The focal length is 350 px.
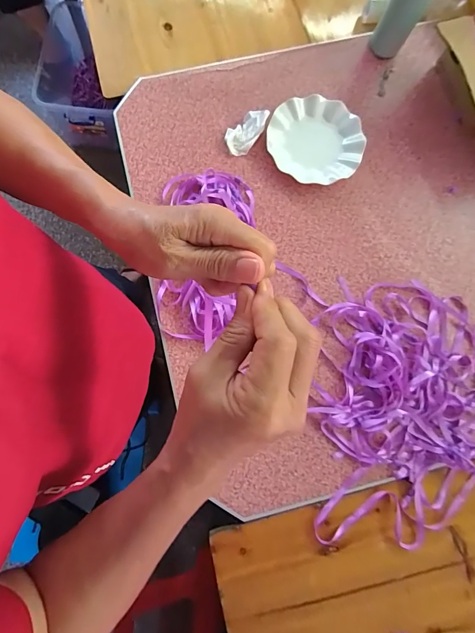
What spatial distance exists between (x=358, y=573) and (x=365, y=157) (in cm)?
72.9

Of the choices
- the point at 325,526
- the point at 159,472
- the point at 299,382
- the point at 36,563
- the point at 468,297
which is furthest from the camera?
the point at 468,297

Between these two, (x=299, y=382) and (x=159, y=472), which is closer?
(x=299, y=382)

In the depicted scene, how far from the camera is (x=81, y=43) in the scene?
4.295 feet

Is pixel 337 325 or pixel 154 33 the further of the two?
pixel 154 33

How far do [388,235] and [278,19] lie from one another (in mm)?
576

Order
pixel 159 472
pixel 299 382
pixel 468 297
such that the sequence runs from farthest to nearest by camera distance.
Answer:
1. pixel 468 297
2. pixel 159 472
3. pixel 299 382

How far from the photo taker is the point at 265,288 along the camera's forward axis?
22.3 cm

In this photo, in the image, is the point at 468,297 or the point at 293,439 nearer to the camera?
the point at 293,439

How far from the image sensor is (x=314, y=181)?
662mm

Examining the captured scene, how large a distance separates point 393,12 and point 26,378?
0.857m

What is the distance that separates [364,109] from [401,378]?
1.729 feet

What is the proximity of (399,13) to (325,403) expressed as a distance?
723 mm

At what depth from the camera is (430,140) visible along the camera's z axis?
70.2cm

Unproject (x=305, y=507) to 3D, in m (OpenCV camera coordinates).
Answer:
(0.108, 0.312, 0.610)

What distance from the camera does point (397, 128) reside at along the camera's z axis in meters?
0.702

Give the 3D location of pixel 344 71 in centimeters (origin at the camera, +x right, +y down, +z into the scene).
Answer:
(21.7, -51.0, 70.9)

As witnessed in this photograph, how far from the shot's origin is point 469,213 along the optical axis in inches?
27.35

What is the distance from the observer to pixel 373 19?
2.449 ft

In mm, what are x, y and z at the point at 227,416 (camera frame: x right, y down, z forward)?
(-7, 56, 202)

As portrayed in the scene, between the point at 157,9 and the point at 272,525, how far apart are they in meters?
1.072

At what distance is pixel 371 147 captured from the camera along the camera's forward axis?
0.692m

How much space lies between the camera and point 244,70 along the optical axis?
69.1cm
